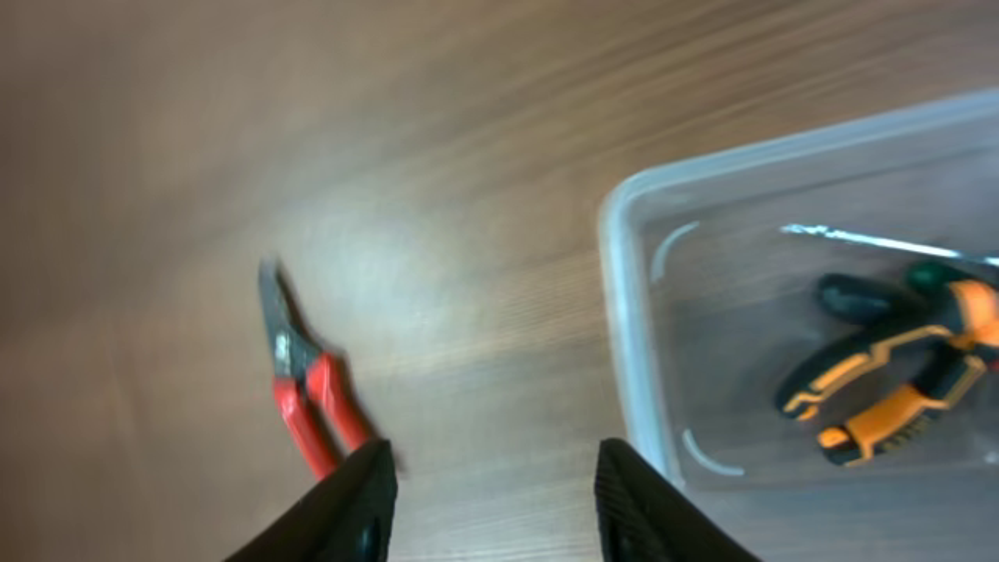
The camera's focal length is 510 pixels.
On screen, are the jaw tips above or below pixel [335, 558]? above
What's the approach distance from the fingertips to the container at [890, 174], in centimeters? 19.5 cm
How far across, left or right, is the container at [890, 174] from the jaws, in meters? 0.208 m right
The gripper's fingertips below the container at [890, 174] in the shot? yes
